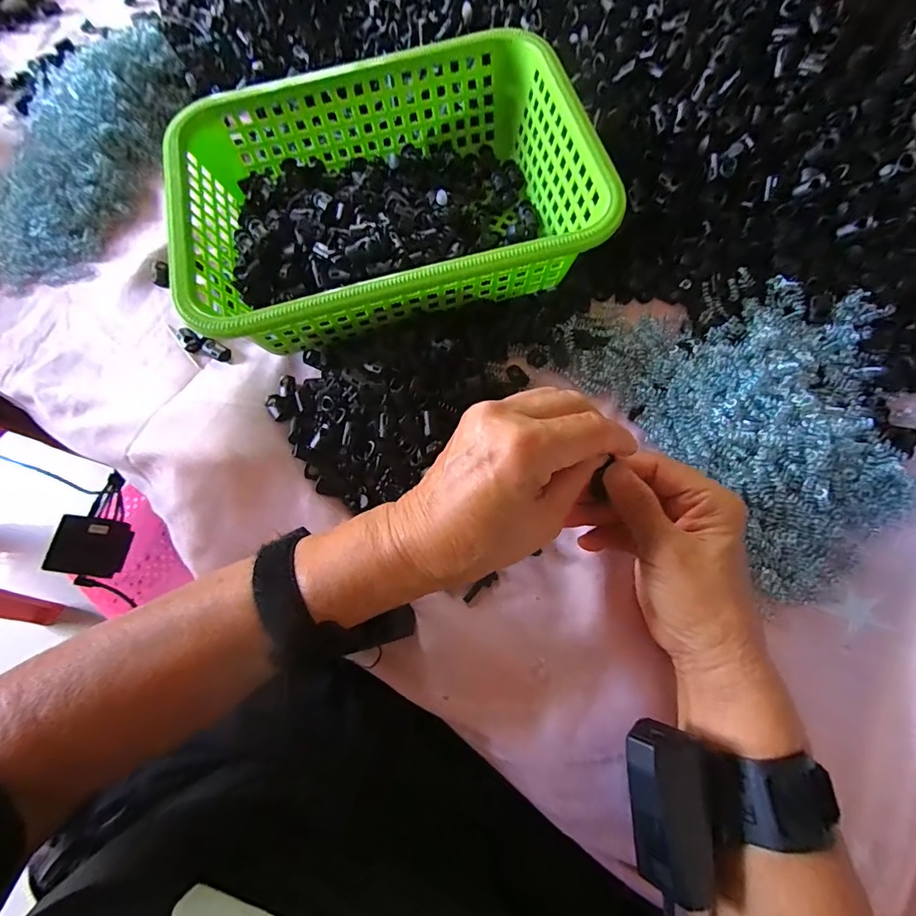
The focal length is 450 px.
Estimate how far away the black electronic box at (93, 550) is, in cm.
62.4
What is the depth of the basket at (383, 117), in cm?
35.5
